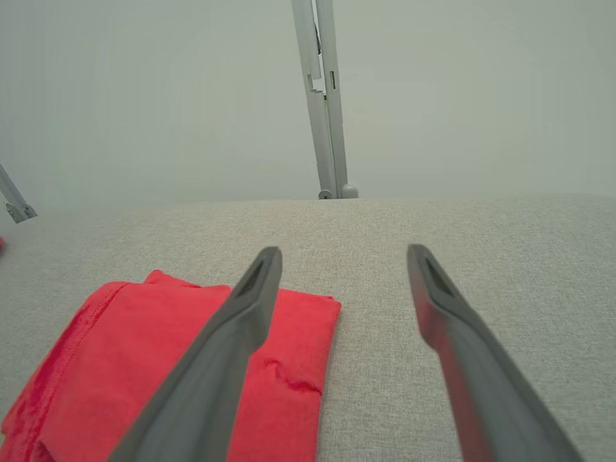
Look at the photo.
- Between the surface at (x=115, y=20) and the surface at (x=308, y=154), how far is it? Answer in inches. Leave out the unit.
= 19.4
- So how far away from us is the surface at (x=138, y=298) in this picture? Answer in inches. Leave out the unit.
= 11.2
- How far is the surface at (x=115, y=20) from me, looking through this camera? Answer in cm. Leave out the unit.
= 68.2
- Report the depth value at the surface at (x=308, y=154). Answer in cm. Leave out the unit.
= 75.2
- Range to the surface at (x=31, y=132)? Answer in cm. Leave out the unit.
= 89.2
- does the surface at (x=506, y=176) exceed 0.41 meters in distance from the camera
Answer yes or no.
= Yes
